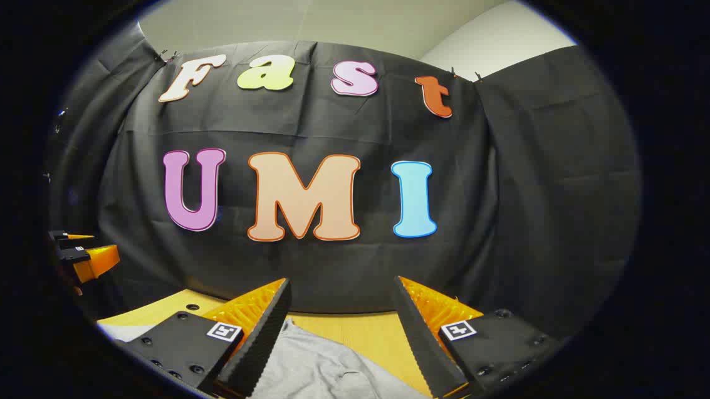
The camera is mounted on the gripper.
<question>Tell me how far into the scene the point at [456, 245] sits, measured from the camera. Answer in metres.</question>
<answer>The depth is 0.744 metres.</answer>
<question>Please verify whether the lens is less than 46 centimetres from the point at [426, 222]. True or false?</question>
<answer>False</answer>
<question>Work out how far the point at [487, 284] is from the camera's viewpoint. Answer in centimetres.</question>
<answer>Roughly 73.5 centimetres from the viewpoint.</answer>
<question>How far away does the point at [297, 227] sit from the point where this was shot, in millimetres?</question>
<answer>About 644 millimetres from the camera.</answer>
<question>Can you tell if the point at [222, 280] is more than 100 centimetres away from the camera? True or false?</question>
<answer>False</answer>
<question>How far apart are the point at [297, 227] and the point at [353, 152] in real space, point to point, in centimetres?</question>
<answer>Somewhere around 36.1 centimetres.</answer>
